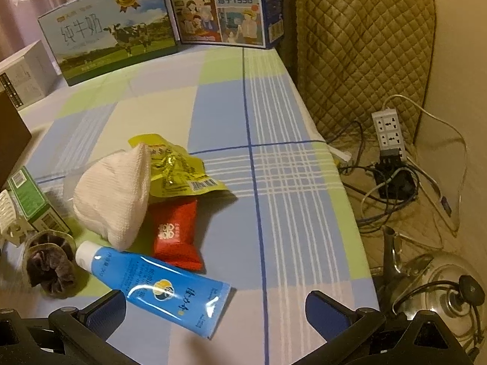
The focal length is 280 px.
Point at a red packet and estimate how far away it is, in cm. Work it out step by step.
Position in the image: (175, 234)
Edges: (171, 200), (178, 266)
Apparent span = √((178 - 171)² + (266 - 200)²) = 66 px
Real span ≈ 6.0 cm
Distance from the camera = focal length × real span / apparent span = 280 × 6.0 / 66 = 25.5 cm
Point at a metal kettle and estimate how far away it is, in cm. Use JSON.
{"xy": [442, 293], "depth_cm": 31.1}
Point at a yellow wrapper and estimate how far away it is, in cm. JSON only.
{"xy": [175, 170], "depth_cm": 26.9}
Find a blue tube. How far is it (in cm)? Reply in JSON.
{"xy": [156, 285], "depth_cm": 22.0}
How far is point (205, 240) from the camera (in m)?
0.254
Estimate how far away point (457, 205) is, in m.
0.536
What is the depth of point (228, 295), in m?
0.213
